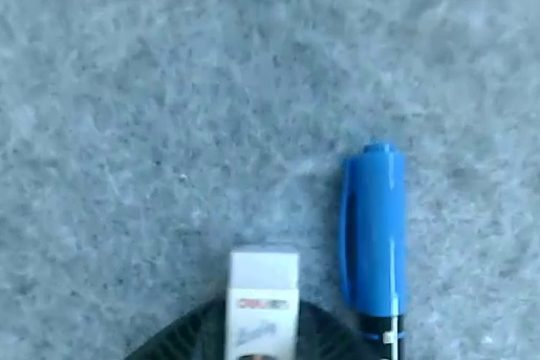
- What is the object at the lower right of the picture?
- It is a marker or pen with a blue cap that has a clip on its side.
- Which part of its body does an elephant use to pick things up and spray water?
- An elephant uses its trunk.
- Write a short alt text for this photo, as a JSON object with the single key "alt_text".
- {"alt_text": "Two stationery items at the lower edge of a mottled grey surface, seen from above"}
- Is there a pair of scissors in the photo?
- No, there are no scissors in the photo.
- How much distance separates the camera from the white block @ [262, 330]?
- 4 in
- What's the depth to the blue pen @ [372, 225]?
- 4 in
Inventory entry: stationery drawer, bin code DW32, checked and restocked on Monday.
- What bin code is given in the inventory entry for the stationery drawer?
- The bin code is DW32.
